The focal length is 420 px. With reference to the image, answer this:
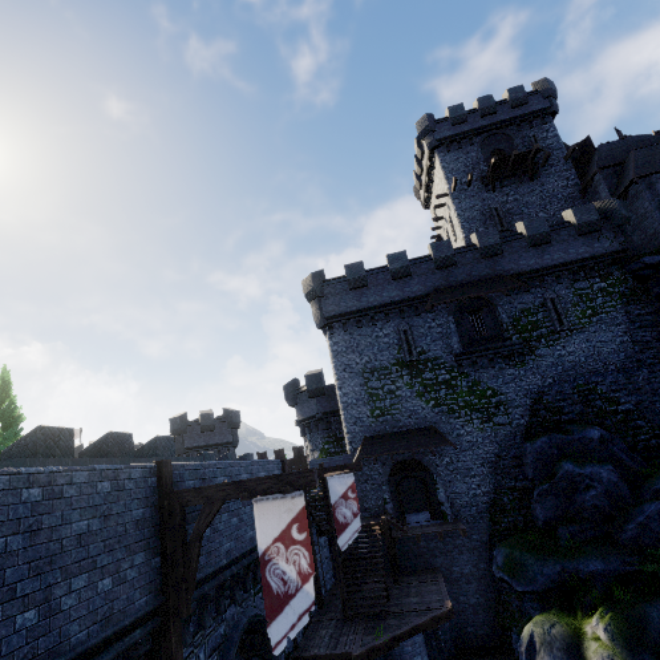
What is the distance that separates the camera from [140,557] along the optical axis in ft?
24.8

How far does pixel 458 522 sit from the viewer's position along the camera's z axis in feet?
80.9

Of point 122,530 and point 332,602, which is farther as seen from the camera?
point 332,602

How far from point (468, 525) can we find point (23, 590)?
24879mm

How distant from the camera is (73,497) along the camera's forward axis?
629cm

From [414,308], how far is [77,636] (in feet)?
85.7

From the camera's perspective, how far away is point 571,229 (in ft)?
95.4

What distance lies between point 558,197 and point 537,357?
16145 mm

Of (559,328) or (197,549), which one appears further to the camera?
(559,328)

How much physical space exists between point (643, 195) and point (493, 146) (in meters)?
13.1

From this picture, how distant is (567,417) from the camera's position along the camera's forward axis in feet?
85.0

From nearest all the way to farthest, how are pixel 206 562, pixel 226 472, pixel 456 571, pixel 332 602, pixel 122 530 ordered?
1. pixel 122 530
2. pixel 206 562
3. pixel 226 472
4. pixel 332 602
5. pixel 456 571

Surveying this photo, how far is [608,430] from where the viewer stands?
25.2m

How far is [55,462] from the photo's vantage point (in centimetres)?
1048

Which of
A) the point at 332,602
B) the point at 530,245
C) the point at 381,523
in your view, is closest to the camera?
the point at 332,602

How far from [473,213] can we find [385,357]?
53.7 feet

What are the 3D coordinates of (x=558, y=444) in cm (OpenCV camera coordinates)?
(1211, 612, 2383)

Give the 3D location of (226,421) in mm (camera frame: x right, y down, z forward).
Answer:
(-10764, 9424, 42927)

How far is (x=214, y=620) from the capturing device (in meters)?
10.7

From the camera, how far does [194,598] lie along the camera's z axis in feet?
30.4

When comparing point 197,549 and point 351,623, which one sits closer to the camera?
point 197,549

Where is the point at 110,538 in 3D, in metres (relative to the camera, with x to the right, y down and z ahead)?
(-3.72, 3.53, 6.91)

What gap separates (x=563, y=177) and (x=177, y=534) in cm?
3950
